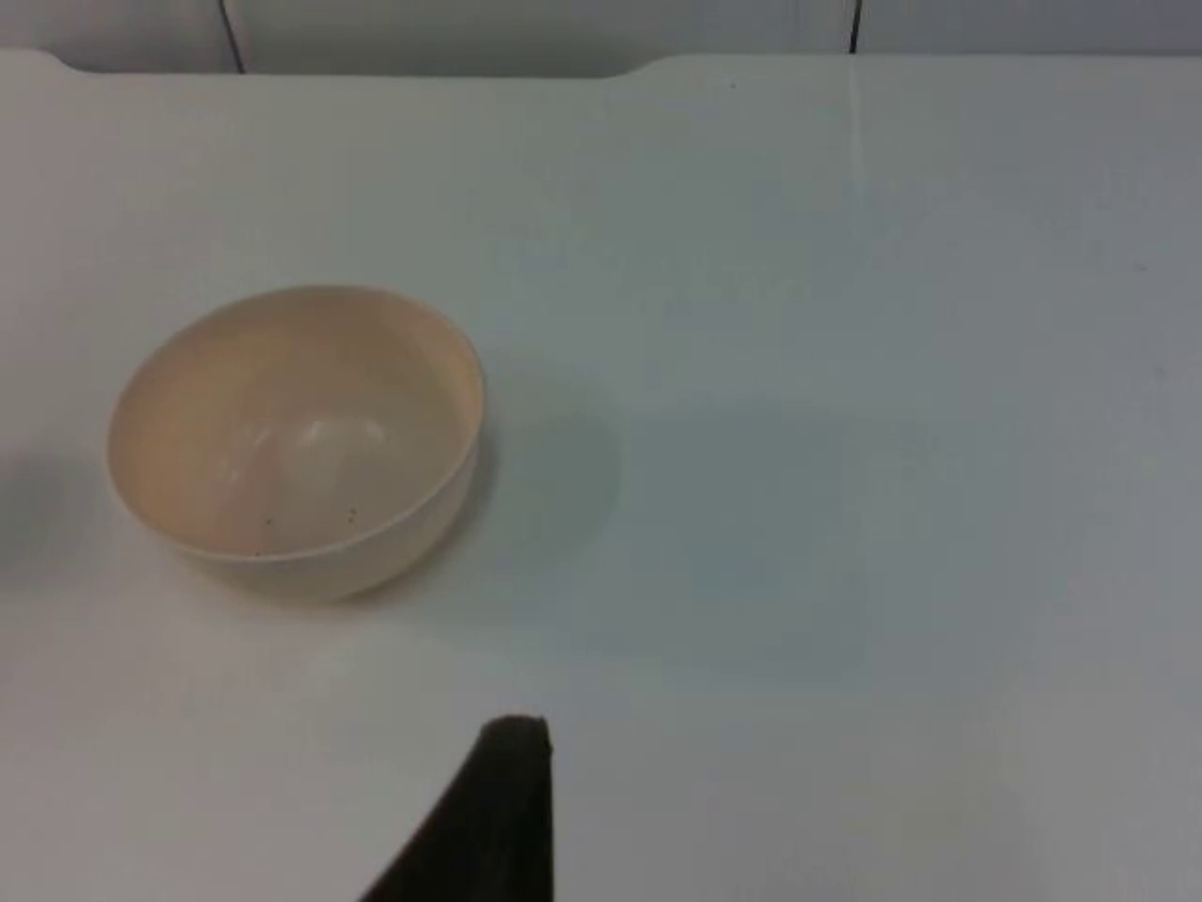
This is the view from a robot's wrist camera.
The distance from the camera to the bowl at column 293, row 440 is 50.6 centimetres.
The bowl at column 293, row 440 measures 13.9 centimetres across.
